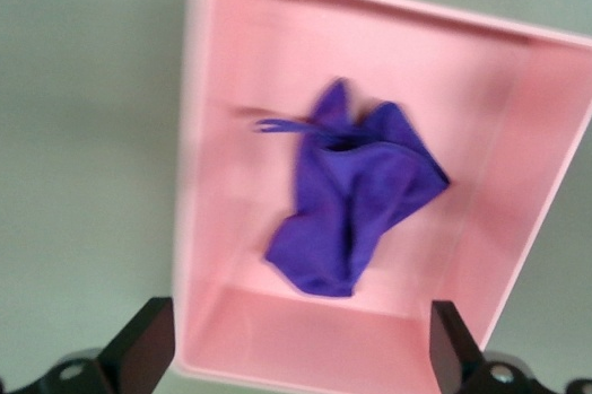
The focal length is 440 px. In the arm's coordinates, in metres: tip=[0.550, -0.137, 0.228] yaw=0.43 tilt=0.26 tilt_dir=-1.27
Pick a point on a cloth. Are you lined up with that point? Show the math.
Cloth: pixel (367, 174)
Going straight down, the gripper lands at: (327, 135)
Error right in the picture ≈ 0.032 m
Error up in the picture ≈ -0.031 m
Picture right, in the arm's axes = (cos(yaw), sin(yaw)) = (cos(0.43), sin(0.43)) = (0.909, 0.417)
Picture up, in the arm's axes = (-sin(yaw), cos(yaw)) = (-0.417, 0.909)
Move = error right × picture right + error up × picture up = 0.032 × (0.909, 0.417) + (-0.031) × (-0.417, 0.909) = (0.042, -0.015) m
Target = tip + move = (0.550, -0.137) + (0.042, -0.015) = (0.592, -0.152) m
Length of the move = √(0.042² + (-0.015)²) = 0.045 m
Lined up (within 0.02 m)? 0.045 ≥ 0.02, so no
